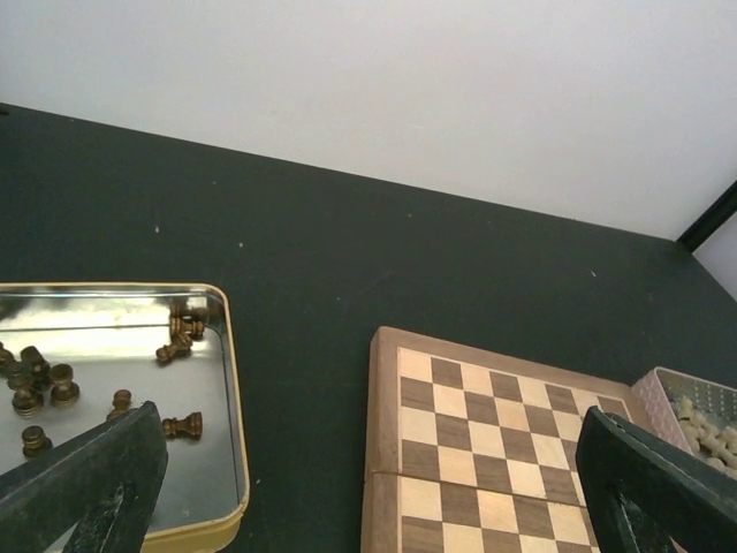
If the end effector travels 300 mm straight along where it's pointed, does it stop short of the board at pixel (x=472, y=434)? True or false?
False.

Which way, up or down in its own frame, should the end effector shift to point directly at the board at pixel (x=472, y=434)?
Down.

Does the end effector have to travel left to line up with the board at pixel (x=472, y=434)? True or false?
False.

